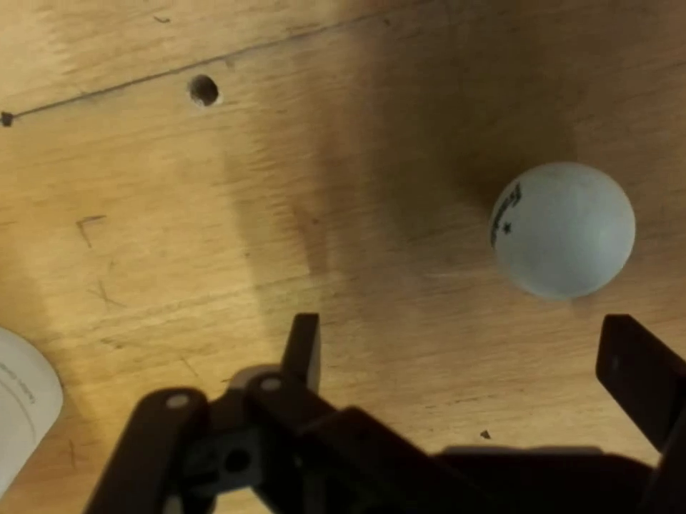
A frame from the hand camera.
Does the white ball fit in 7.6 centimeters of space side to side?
Yes.
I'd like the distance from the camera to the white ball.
13.6 centimeters.
